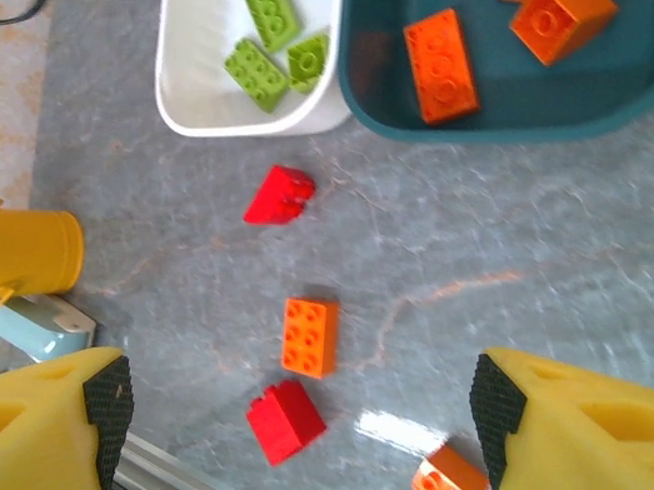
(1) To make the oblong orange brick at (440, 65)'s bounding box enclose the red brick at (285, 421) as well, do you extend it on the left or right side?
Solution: left
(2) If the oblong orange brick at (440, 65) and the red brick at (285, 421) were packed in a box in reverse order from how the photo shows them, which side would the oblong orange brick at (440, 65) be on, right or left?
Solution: left
